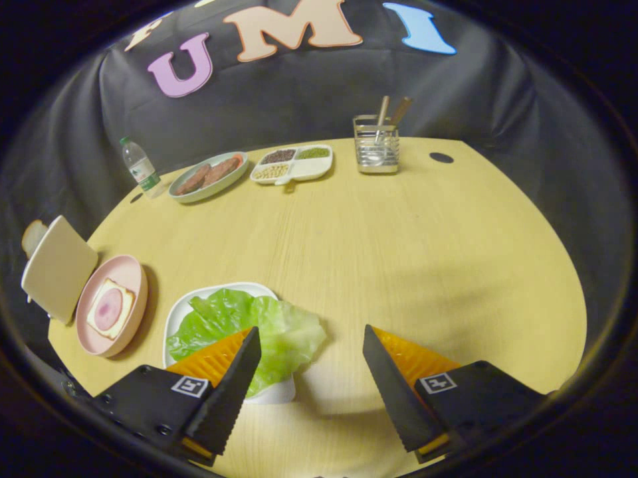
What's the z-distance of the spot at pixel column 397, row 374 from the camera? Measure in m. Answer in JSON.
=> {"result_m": 0.078}
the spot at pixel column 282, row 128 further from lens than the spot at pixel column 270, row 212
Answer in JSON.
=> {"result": true}
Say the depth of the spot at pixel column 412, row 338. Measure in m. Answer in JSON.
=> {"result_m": 0.165}
